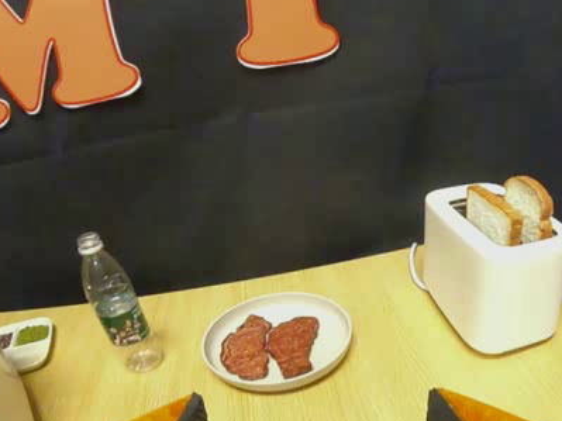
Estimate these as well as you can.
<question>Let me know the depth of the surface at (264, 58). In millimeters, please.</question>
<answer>665</answer>
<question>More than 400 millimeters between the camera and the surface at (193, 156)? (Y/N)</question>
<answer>Y.</answer>
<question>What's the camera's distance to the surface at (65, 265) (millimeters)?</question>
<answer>787</answer>
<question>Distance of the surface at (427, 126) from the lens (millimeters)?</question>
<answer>724</answer>
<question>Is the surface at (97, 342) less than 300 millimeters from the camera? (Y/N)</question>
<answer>N.</answer>
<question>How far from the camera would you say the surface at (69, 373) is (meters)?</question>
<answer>0.580</answer>
